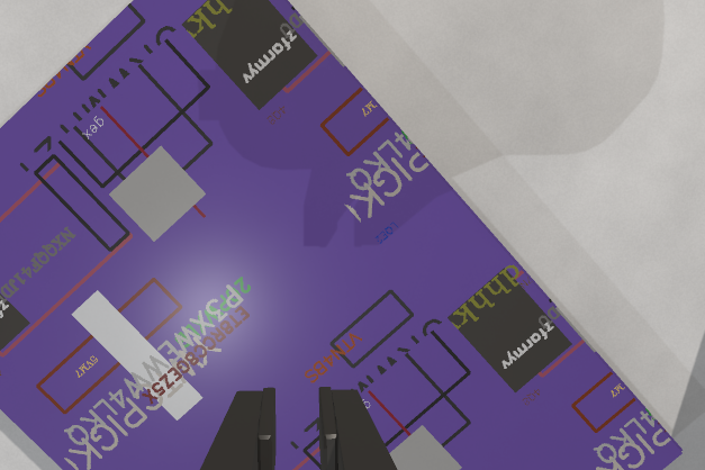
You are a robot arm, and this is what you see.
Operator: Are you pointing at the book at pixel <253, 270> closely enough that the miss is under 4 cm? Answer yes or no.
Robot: Yes.
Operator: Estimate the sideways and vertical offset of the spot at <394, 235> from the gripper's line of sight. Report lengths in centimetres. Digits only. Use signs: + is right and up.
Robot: (3, 2)
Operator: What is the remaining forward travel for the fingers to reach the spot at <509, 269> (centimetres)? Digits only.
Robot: 8
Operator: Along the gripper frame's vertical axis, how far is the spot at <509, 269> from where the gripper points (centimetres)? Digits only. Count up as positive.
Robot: 1
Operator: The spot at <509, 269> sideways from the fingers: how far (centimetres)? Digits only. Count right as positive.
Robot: 7
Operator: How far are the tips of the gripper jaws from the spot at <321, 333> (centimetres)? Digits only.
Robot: 8
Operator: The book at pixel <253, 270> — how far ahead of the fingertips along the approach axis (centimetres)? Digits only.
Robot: 8
